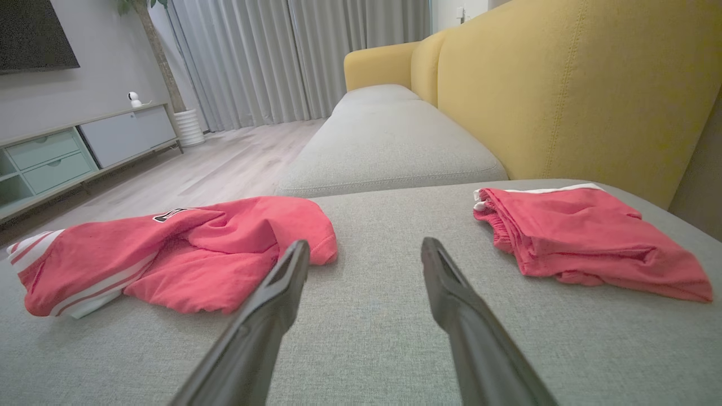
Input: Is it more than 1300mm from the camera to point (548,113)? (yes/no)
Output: no
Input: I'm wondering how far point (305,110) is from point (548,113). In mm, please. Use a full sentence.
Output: The vector from point (548,113) to point (305,110) has a length of 3540mm.
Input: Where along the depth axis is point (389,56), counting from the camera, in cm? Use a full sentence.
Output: Point (389,56) lies at roughly 249.2cm from the camera.
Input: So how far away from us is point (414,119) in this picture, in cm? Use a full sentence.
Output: Point (414,119) lies at roughly 97.3cm from the camera.
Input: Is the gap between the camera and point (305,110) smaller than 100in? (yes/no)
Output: no
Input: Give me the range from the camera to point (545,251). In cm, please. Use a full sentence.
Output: Point (545,251) lies at roughly 23.0cm from the camera.
